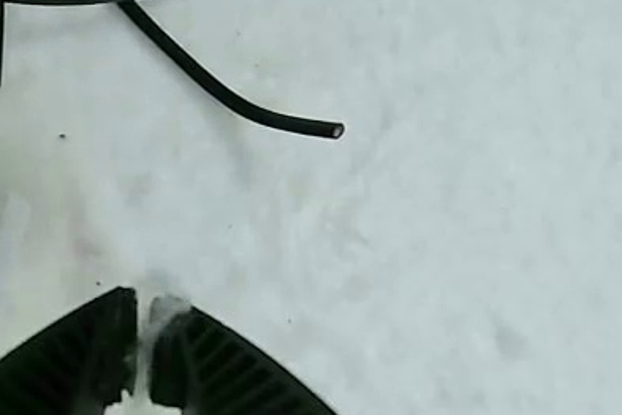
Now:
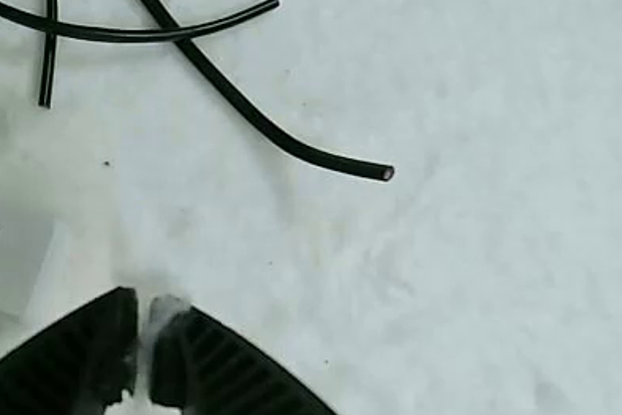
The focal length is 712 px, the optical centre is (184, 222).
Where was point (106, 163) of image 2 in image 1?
[62, 136]
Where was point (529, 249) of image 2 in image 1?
[485, 198]
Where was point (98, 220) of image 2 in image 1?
[56, 194]
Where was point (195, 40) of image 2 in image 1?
[143, 3]
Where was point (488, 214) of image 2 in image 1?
[444, 166]
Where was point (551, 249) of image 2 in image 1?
[507, 197]
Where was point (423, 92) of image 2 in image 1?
[375, 47]
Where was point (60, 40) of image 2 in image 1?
[8, 12]
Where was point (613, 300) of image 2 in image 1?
[570, 244]
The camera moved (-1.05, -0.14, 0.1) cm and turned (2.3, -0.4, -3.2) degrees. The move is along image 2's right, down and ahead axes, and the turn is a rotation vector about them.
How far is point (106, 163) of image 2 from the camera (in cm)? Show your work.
Match in image 1: (62, 136)
Lens distortion: small
With the camera's turn undone = (62, 136) rotated by (-2.3, 0.4, 3.2) degrees = (72, 158)
Parallax in x = 72 − 106 = -34 px
Pixels from centre = 72 − 184 = -112 px
Depth = (focal length × move right − pixels from centre × move ahead) / parallax = (712 × (-1.05) − (-112) × 0.1) / (-34) = (-747.6 − (-11.2)) / (-34) = -736.4 / (-34) = 21.7 cm
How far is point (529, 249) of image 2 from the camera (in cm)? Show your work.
Match in image 1: (485, 198)
Lens distortion: small
With the camera's turn undone = (485, 198) rotated by (-2.3, 0.4, 3.2) degrees = (491, 244)
Parallax in x = 491 − 529 = -38 px
Pixels from centre = 491 − 184 = 307 px
Depth = (focal length × move right − pixels from centre × move ahead) / parallax = (712 × (-1.05) − 307 × 0.1) / (-38) = (-747.6 − 30.7) / (-38) = -778.3 / (-38) = 20.5 cm
